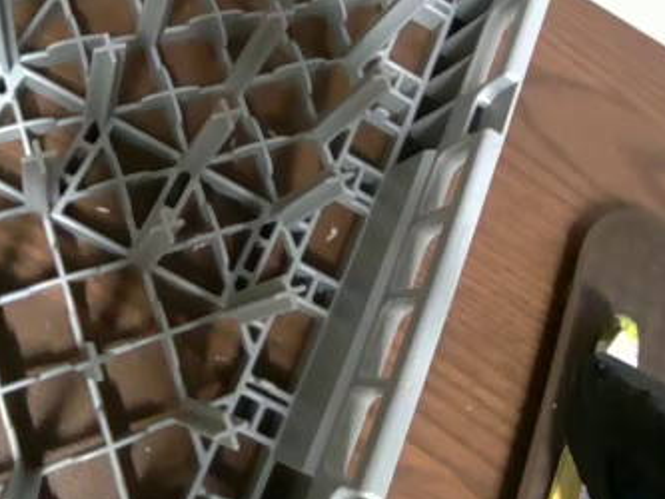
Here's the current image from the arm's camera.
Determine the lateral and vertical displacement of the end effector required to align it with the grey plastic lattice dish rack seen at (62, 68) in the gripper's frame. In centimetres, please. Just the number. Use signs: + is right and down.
(-9.2, 2.9)
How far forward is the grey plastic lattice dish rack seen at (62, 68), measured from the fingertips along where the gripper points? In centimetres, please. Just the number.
24.9
